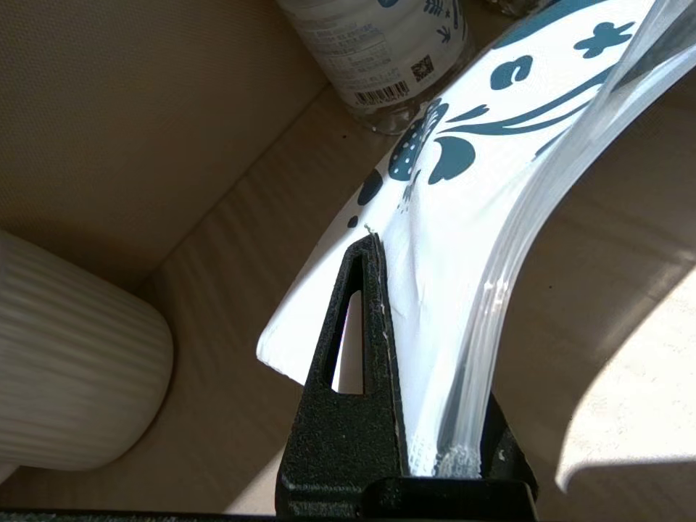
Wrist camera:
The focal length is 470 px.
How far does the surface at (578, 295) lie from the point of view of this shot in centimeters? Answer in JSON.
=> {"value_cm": 16.8}
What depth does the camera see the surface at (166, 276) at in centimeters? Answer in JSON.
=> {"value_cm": 27.6}
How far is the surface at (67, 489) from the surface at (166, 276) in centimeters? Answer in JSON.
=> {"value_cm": 12.0}
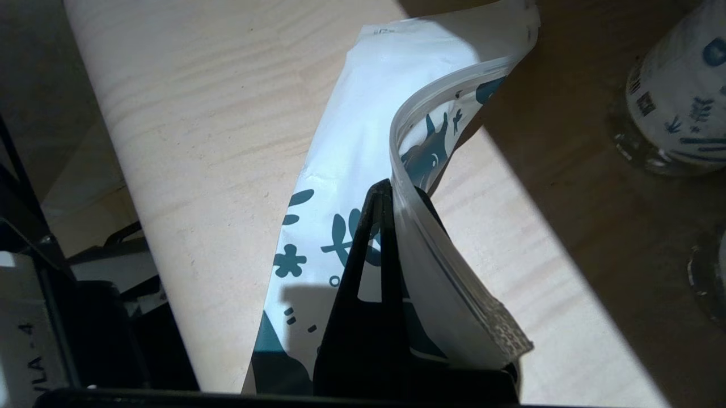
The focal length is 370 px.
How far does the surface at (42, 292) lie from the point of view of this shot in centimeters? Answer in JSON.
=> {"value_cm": 30.6}
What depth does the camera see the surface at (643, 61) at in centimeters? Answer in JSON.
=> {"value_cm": 17.5}
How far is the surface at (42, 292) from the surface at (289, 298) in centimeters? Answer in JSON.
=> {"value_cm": 27.3}
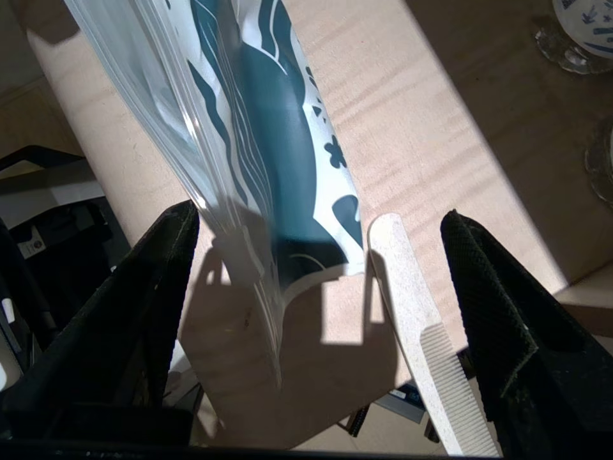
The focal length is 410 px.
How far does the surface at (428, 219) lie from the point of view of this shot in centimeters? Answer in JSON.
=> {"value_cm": 22.4}
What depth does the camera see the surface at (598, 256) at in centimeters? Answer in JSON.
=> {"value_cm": 22.6}
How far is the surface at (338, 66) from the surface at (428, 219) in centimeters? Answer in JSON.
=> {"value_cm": 10.0}
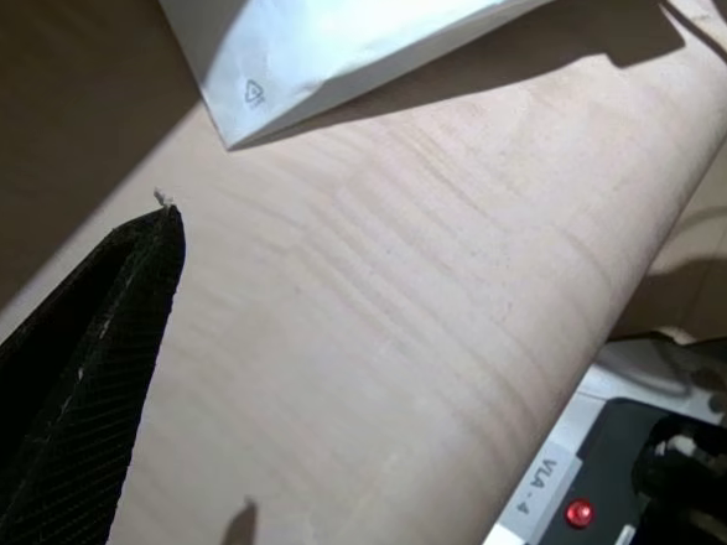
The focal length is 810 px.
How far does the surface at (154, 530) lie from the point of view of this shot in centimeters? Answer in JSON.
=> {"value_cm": 29.7}
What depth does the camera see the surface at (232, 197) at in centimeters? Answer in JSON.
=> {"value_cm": 35.4}
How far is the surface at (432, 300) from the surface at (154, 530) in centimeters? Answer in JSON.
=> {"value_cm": 13.9}
